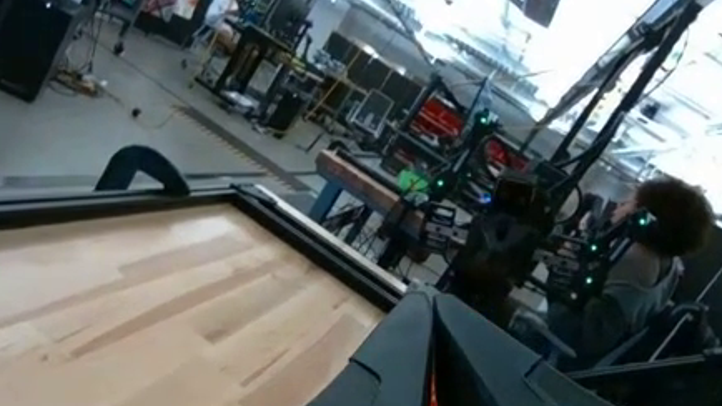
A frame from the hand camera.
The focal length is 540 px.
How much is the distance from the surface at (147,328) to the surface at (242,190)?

42.8 cm

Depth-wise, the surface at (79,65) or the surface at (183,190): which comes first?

the surface at (183,190)

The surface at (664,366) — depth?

67.4 cm

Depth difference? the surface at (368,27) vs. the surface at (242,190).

459.4 cm

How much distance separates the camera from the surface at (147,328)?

43.4 cm

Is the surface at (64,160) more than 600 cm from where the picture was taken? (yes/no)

no

